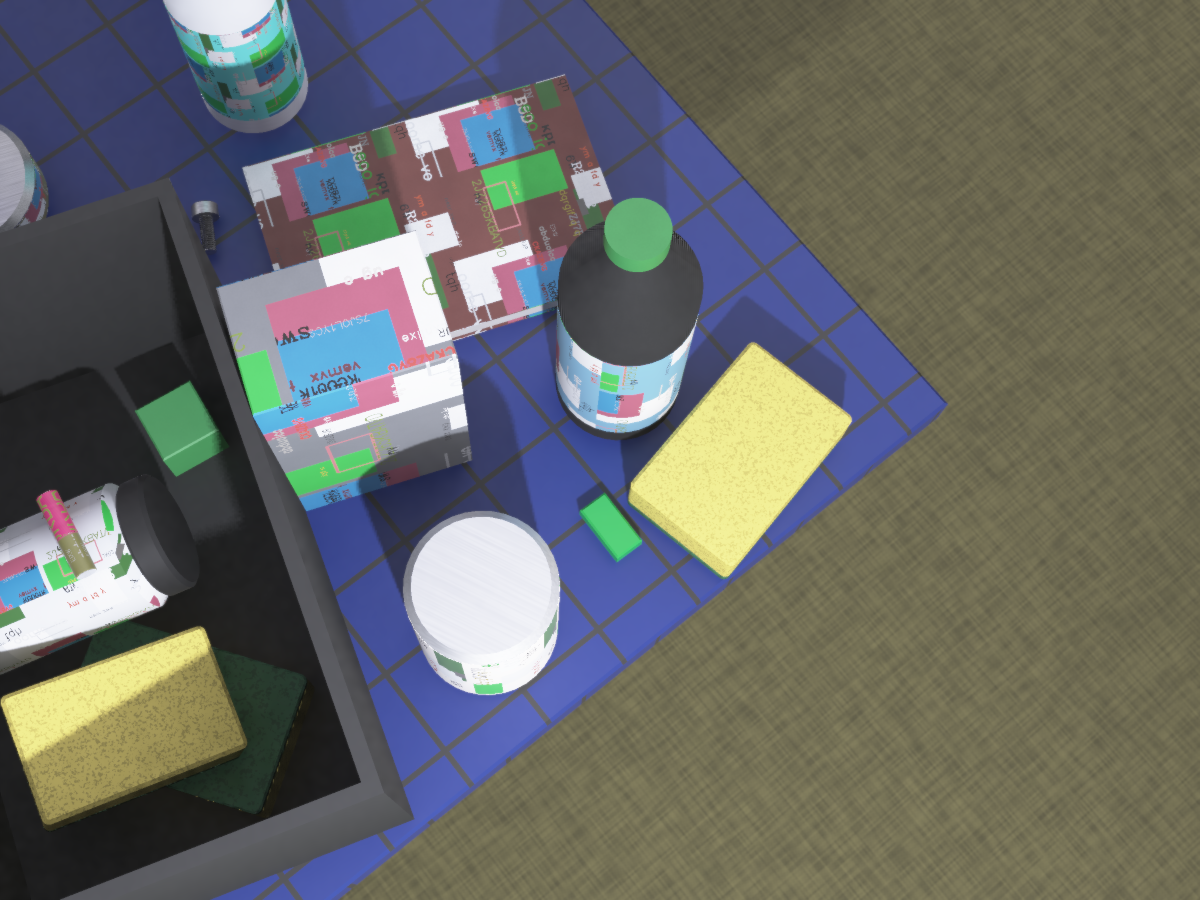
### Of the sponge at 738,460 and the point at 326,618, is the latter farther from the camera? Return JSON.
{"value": false}

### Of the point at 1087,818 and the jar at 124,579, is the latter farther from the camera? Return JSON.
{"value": false}

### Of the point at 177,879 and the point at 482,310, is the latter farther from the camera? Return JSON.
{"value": true}

